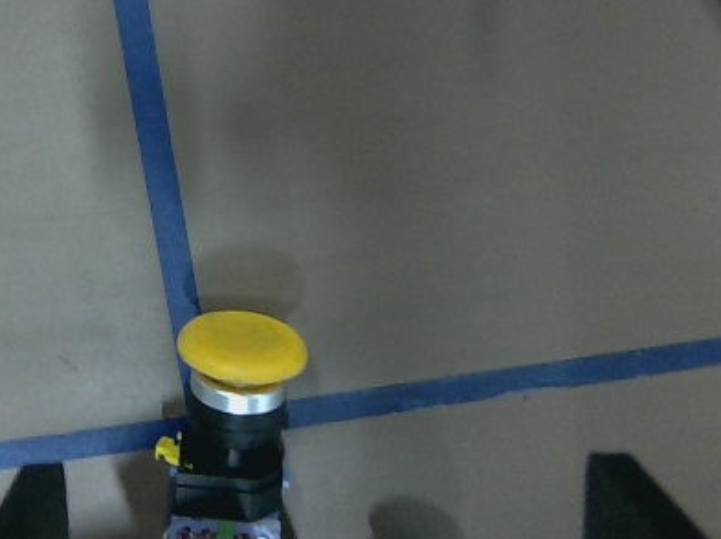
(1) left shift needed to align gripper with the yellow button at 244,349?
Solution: yes
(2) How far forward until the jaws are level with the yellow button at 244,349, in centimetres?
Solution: About 8.7 centimetres, forward only.
